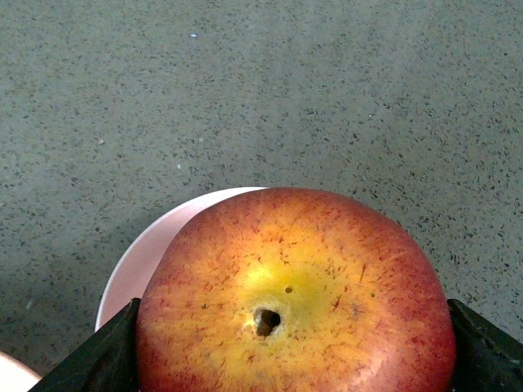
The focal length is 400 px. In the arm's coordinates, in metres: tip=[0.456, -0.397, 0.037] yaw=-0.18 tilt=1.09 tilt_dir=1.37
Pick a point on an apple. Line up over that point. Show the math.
Apple: at (296, 342)
Going straight down, the gripper lands at: (287, 314)
Offset right in the image ~ -0.002 m
Offset up in the image ~ -0.015 m
Image right, in the arm's axes = (cos(yaw), sin(yaw)) = (cos(-0.18), sin(-0.18)) = (0.984, -0.179)
Image up, in the arm's axes = (-sin(yaw), cos(yaw)) = (0.179, 0.984)
Move = offset right * image right + offset up * image up = -0.002 * (0.984, -0.179) + (-0.015) * (0.179, 0.984) = (-0.005, -0.014) m
Target = tip + move = (0.456, -0.397) + (-0.005, -0.014) = (0.451, -0.411) m
Length of the move = sqrt((-0.005)**2 + (-0.014)**2) = 0.015 m
Lined up before the move (within 0.02 m)? 0.015 < 0.02, so yes
